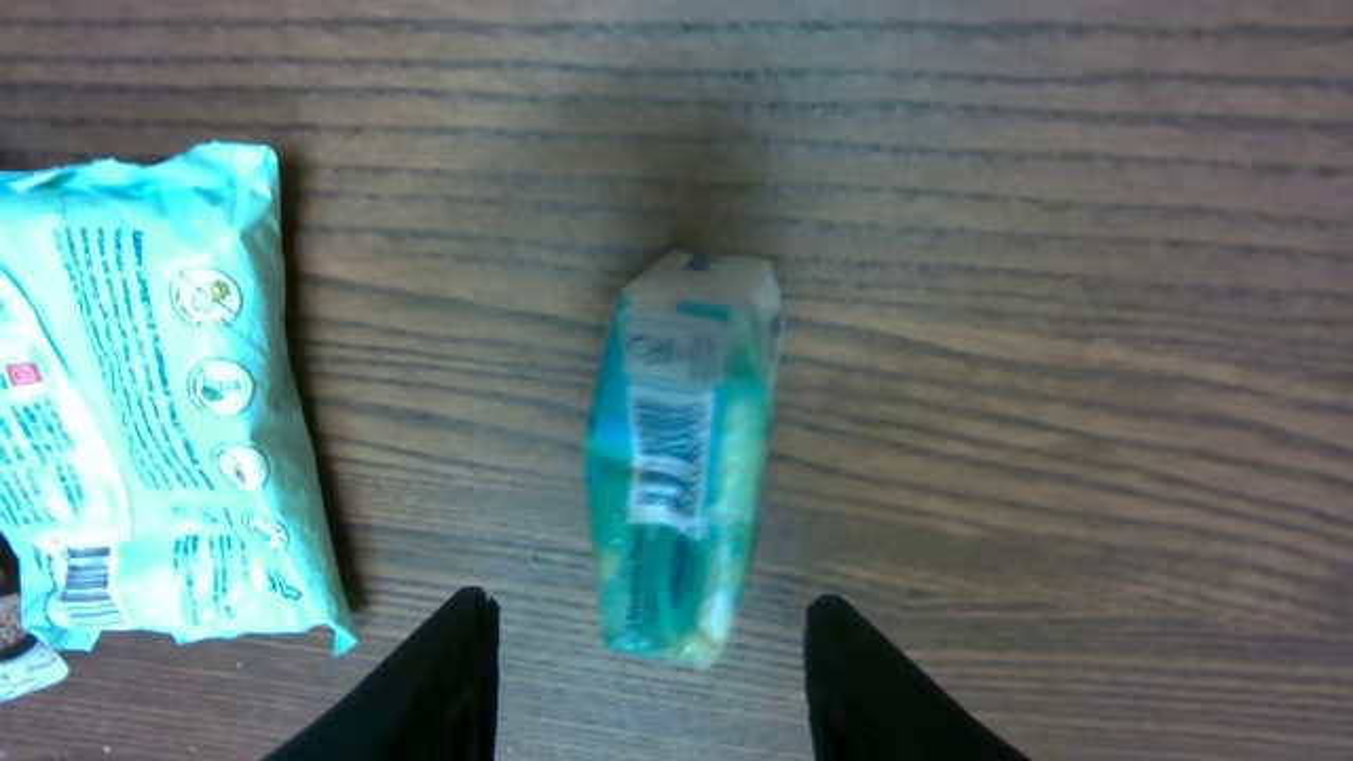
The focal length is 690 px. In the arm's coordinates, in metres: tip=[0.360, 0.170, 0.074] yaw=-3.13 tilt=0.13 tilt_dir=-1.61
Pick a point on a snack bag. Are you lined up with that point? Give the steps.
Snack bag: at (161, 510)
Going straight down, the gripper lands at: (669, 515)
Error right in the picture: about -0.122 m
Error up in the picture: about -0.018 m
Picture right, in the arm's axes = (cos(yaw), sin(yaw)) = (cos(-3.13), sin(-3.13)) = (-1.000, -0.012)
Picture up, in the arm's axes = (-sin(yaw), cos(yaw)) = (0.012, -1.000)
Move = error right * picture right + error up * picture up = -0.122 * (-1.000, -0.012) + (-0.018) * (0.012, -1.000) = (0.122, 0.019) m
New position = tip + move = (0.360, 0.170) + (0.122, 0.019) = (0.482, 0.189) m
Distance to move = sqrt(0.122^2 + 0.019^2) = 0.123 m
Lined up (within 0.02 m)? 0.123 >= 0.02, so no
